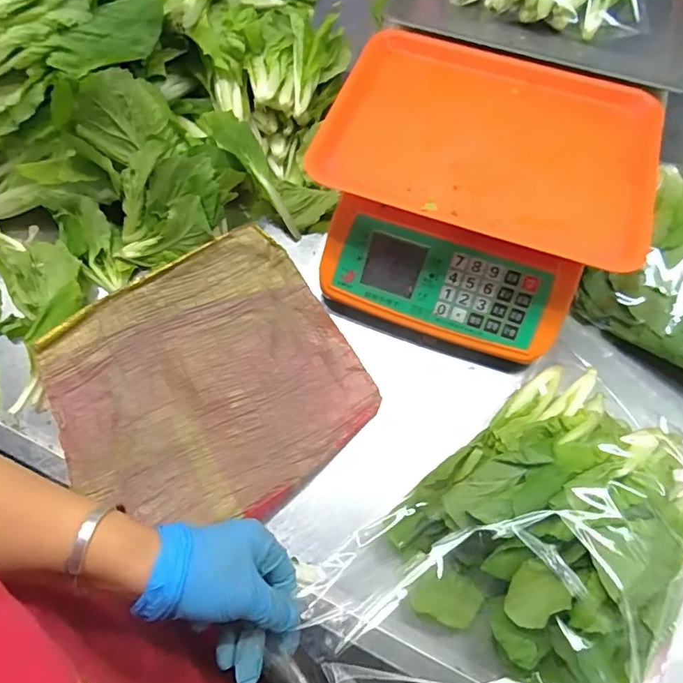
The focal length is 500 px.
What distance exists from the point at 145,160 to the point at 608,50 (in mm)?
520

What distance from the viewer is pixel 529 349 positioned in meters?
0.47

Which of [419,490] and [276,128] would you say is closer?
[419,490]

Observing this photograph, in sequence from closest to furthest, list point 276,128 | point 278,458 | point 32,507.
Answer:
point 32,507 → point 278,458 → point 276,128

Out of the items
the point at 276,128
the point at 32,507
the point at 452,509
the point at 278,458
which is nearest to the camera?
the point at 32,507

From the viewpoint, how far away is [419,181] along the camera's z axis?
1.481 ft

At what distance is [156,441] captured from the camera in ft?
1.46

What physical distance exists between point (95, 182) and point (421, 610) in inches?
19.93

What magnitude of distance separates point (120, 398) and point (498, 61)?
51.8cm

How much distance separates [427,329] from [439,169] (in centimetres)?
15.0

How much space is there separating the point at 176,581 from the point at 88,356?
26.9 centimetres

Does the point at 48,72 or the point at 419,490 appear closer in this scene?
the point at 419,490

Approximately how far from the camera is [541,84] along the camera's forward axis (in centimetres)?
51.7

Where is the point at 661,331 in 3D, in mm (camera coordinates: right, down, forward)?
(305, -10, 482)

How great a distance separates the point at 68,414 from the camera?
1.486 feet

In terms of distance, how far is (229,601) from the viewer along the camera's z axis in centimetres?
30.2

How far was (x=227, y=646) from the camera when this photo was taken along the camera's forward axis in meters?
0.34

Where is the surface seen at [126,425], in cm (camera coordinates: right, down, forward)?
(-19.7, 7.7, 45.2)

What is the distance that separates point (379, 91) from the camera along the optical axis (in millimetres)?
496

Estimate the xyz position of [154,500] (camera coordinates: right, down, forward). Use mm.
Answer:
(-156, 132, 413)

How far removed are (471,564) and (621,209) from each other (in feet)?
1.05

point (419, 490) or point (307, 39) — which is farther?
point (307, 39)

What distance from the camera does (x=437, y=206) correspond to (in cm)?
43.7
